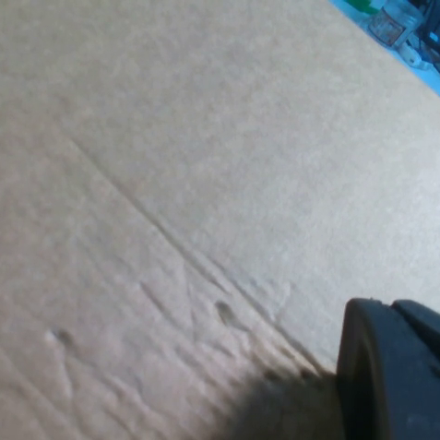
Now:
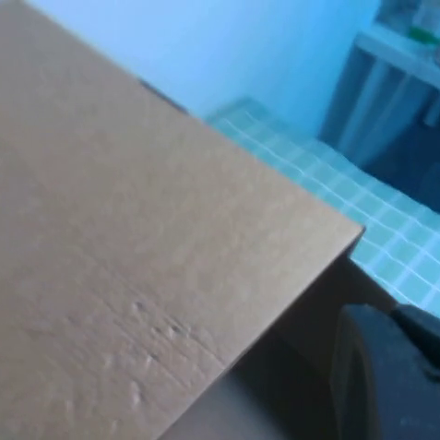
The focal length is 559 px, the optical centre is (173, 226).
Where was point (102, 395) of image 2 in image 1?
out of view
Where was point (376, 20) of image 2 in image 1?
out of view
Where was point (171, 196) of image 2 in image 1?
out of view
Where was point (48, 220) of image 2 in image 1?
out of view
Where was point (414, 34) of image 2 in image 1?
out of view
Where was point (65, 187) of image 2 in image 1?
out of view
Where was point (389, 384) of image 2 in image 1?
on the gripper
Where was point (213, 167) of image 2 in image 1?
out of view
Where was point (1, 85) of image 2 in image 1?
out of view
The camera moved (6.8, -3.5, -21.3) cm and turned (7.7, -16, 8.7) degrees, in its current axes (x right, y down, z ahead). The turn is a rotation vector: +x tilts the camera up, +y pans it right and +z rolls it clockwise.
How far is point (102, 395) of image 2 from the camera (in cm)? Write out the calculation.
In image 1: out of view, so can't triangulate
Estimated depth ≈ 27.7 cm
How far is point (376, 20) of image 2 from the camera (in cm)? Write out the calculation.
In image 1: out of view, so can't triangulate
Estimated depth ≈ 122.6 cm
